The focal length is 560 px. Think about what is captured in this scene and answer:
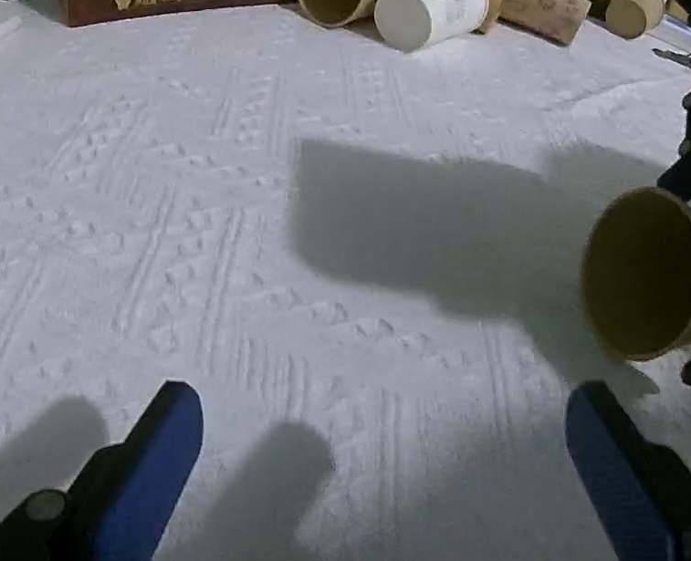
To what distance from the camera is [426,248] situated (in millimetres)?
260

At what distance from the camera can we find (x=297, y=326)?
0.704ft

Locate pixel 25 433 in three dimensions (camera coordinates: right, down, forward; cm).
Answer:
(-10.6, 5.2, 15.9)

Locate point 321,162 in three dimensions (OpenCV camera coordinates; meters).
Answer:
(-0.013, -0.062, 0.292)

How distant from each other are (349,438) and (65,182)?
0.587ft

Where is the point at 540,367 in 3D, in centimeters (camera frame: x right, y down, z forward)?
(8.0, 3.7, 22.1)

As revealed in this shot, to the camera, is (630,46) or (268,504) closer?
(268,504)

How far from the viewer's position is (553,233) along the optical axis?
288 mm

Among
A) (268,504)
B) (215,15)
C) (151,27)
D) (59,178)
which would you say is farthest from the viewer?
(215,15)

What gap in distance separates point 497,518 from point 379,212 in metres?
0.155

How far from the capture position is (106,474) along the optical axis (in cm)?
8.5

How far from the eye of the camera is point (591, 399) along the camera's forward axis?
103 mm

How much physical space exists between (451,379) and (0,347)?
0.558 ft

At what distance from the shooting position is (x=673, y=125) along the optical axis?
429 mm

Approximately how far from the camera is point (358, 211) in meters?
0.270

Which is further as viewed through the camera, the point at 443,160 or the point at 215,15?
the point at 215,15

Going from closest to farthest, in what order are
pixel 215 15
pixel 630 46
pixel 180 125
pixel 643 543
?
pixel 643 543 < pixel 180 125 < pixel 215 15 < pixel 630 46

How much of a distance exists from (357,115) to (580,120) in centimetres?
18.4

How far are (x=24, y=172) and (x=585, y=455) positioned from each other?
267 millimetres

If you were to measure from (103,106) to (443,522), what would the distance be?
27.8 centimetres

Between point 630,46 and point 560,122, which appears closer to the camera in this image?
point 560,122

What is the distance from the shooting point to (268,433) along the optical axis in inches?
7.11

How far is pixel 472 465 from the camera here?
0.607 ft
